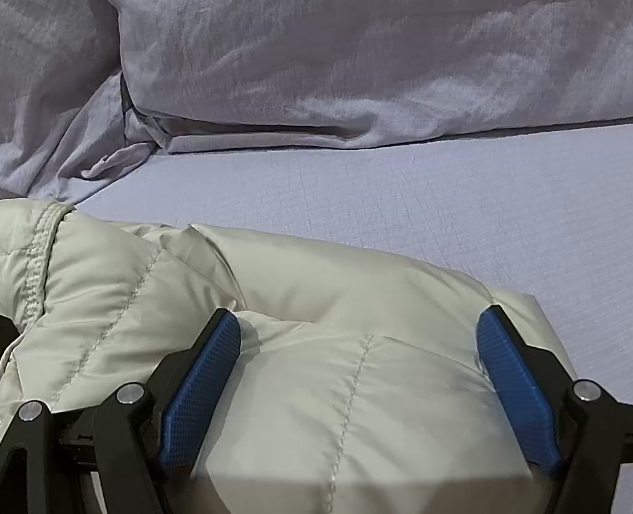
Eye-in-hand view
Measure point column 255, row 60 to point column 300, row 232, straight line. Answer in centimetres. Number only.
11.8
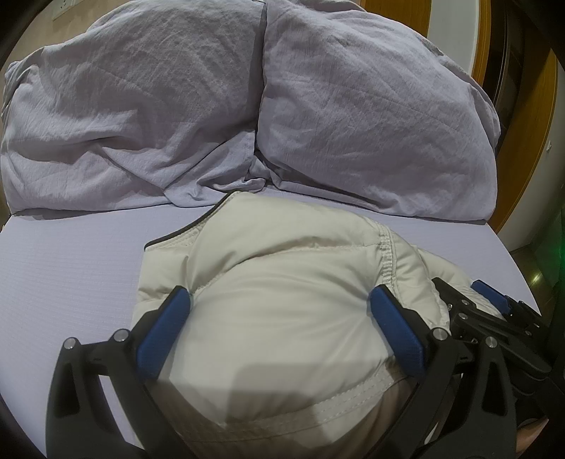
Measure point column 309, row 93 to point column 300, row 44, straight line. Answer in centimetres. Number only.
7.4
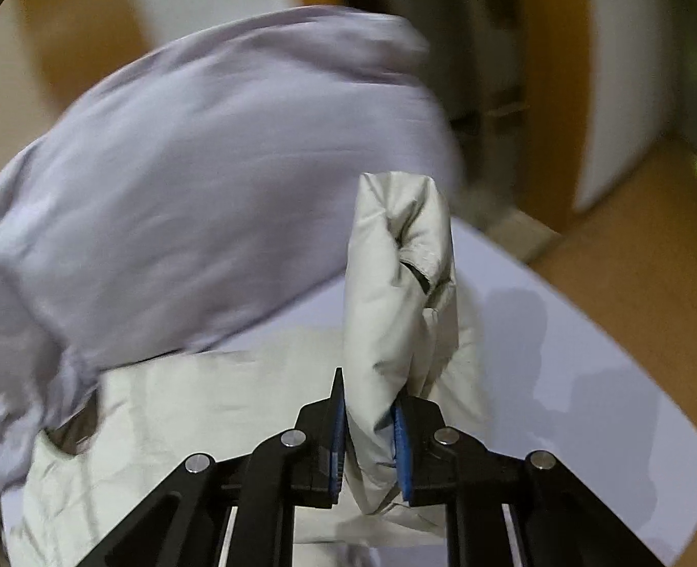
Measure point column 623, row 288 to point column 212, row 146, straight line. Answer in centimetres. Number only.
157.5
